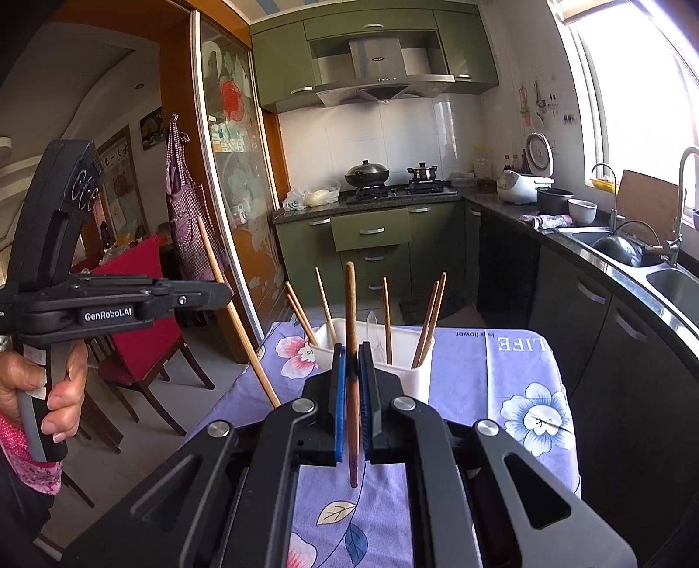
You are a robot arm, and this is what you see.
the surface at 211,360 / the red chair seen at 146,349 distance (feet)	2.4
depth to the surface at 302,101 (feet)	5.3
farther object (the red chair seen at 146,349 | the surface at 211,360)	surface at 211,360
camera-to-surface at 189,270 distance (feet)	3.9
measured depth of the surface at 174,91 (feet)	2.9
